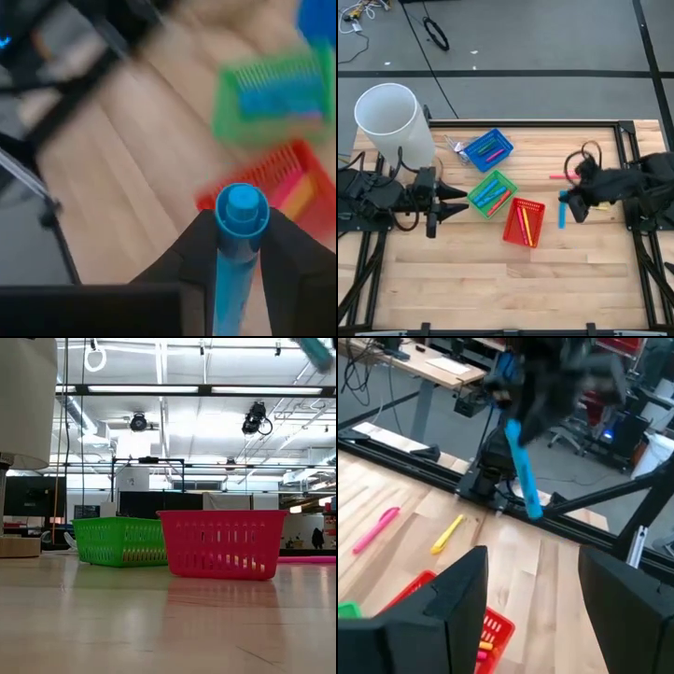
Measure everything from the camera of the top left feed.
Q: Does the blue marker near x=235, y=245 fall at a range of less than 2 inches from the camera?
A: no
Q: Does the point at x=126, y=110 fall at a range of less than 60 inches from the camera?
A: yes
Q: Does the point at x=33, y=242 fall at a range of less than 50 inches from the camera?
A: no
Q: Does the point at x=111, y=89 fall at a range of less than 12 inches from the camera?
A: no
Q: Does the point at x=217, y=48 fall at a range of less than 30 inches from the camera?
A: yes
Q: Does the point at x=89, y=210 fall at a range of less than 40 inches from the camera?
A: yes
